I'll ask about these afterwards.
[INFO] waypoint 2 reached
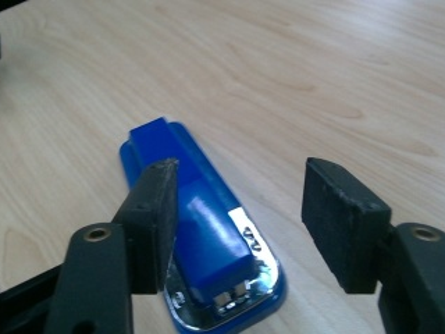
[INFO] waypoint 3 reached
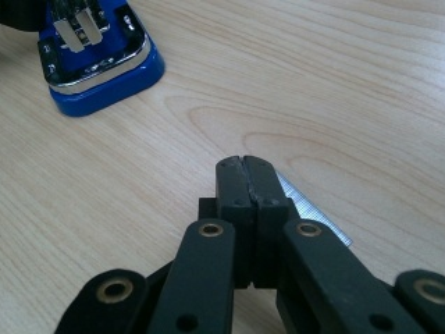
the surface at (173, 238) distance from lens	11.1 cm
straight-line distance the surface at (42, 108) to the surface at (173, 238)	10.4 cm
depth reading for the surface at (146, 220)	11.6 cm
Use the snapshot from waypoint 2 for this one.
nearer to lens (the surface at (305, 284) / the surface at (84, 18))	the surface at (305, 284)
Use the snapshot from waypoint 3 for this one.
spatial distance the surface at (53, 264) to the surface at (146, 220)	3.8 cm
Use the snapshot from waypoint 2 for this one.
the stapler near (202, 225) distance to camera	13.2 cm
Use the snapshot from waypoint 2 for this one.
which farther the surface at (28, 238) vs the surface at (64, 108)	the surface at (64, 108)
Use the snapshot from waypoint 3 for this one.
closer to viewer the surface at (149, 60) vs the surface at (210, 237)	the surface at (210, 237)
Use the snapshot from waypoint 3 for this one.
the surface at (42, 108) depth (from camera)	15.5 cm
